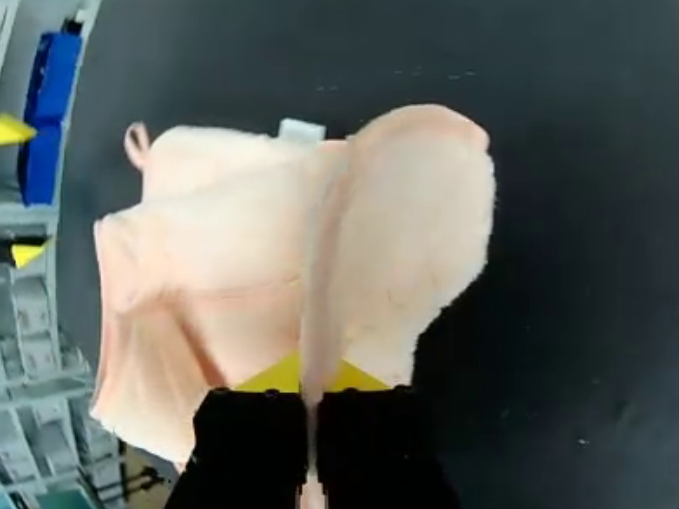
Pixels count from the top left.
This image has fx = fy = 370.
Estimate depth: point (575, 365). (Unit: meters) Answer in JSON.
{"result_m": 0.146}

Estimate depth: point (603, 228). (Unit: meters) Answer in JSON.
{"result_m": 0.135}

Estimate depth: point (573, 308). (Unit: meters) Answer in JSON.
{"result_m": 0.146}

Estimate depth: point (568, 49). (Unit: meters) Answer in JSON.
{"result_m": 0.130}

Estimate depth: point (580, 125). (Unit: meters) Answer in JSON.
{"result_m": 0.134}

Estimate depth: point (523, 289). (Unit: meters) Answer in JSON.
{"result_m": 0.159}

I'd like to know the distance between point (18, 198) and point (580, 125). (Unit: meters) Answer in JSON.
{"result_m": 2.160}

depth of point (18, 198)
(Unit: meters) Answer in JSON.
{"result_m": 1.343}

